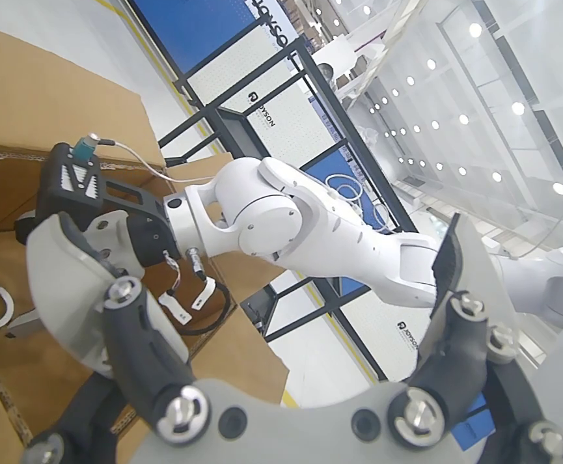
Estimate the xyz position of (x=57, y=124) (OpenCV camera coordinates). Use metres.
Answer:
(-0.217, -0.103, 0.298)

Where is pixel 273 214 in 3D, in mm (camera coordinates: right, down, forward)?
(-8, -18, 312)

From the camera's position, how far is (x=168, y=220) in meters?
0.306

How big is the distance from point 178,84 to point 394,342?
11.194 ft

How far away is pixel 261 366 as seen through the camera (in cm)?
41.4

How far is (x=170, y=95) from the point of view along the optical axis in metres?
2.733

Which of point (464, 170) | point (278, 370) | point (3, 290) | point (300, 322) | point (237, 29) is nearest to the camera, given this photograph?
point (3, 290)

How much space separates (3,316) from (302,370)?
210.8cm

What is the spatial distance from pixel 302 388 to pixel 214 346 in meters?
1.962

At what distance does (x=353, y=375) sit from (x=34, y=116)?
312.6 cm

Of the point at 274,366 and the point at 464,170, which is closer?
the point at 274,366

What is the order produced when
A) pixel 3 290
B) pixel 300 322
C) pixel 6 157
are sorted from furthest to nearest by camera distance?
pixel 300 322
pixel 3 290
pixel 6 157

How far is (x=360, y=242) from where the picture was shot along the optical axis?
387 mm

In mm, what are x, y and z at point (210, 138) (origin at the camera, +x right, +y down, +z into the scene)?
(-305, -398, 1325)

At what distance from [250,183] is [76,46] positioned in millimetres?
2209

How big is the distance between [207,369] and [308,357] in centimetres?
223.8

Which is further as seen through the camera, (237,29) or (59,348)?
(237,29)

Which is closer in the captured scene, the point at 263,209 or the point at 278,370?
the point at 263,209

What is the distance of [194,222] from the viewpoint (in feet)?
1.018

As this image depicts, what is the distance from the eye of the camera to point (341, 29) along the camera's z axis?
17.386 ft

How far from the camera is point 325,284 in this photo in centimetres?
102.0

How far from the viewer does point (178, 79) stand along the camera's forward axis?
2.934 m

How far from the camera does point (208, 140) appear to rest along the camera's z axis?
1333 millimetres
